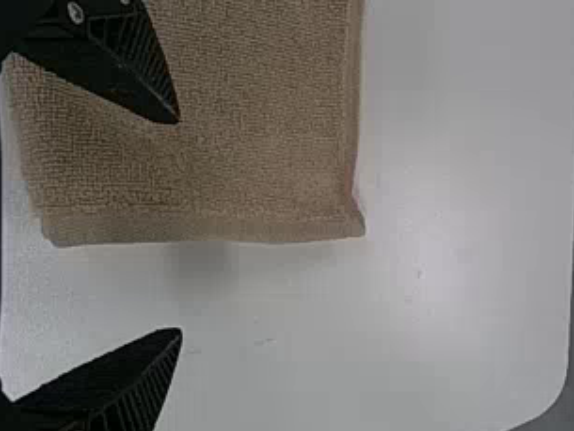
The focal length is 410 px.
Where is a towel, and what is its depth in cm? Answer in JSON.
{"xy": [238, 174], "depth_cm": 21.2}
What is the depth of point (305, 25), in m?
0.220
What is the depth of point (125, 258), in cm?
20.9
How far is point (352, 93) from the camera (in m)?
0.235
